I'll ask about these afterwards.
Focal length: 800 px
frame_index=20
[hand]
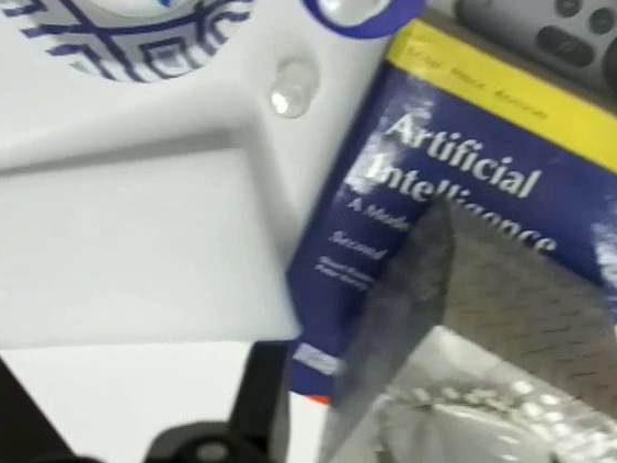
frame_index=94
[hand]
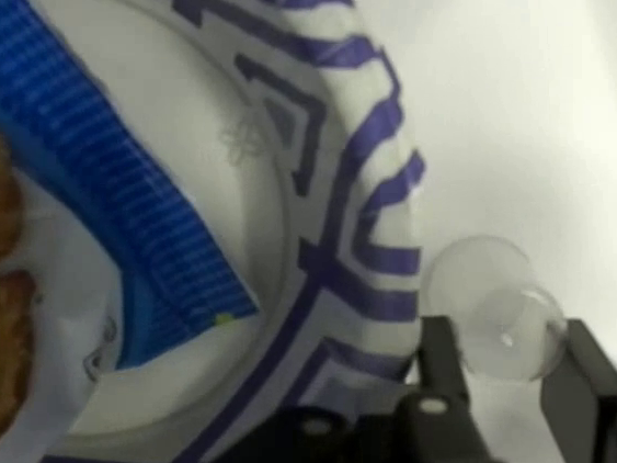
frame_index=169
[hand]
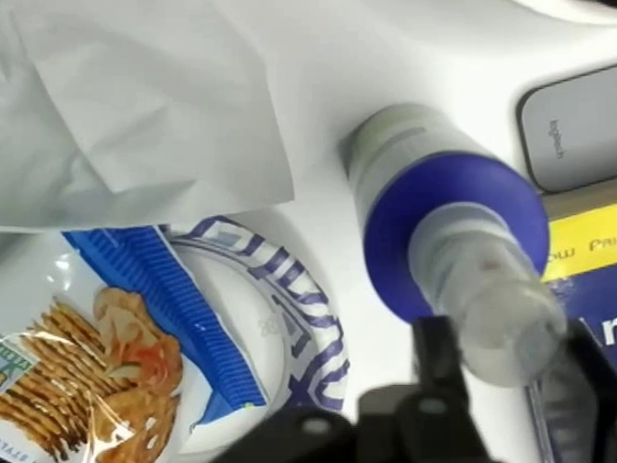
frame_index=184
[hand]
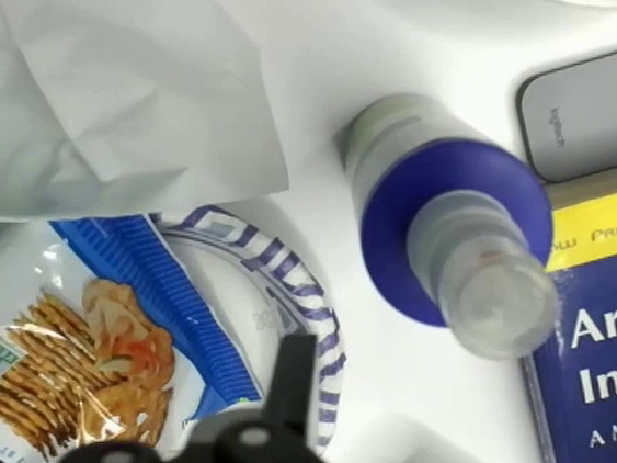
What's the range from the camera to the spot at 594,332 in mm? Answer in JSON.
{"estimate_mm": 313}
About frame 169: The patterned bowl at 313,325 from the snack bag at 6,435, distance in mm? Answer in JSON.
{"estimate_mm": 121}
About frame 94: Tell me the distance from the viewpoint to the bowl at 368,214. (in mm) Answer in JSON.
{"estimate_mm": 142}
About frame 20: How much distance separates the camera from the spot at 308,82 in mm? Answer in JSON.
{"estimate_mm": 453}
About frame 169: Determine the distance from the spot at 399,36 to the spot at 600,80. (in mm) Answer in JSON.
{"estimate_mm": 85}
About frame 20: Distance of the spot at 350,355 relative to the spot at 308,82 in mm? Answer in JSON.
{"estimate_mm": 153}
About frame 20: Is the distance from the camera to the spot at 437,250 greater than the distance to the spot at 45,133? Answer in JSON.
{"estimate": false}
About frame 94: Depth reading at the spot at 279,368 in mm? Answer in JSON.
{"estimate_mm": 172}
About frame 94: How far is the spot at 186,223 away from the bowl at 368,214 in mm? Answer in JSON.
{"estimate_mm": 44}
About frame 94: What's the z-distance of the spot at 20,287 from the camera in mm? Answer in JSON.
{"estimate_mm": 139}
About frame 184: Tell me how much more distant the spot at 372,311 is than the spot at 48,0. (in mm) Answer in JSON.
{"estimate_mm": 76}
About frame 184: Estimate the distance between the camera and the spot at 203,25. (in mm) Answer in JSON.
{"estimate_mm": 311}
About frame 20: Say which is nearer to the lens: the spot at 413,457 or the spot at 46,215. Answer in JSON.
{"estimate": "spot at 413,457"}
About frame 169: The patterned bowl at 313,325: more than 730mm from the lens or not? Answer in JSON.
{"estimate": false}
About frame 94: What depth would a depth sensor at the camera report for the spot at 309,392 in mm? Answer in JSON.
{"estimate_mm": 161}
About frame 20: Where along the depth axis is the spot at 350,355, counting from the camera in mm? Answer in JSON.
{"estimate_mm": 439}
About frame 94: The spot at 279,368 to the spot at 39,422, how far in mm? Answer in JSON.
{"estimate_mm": 49}
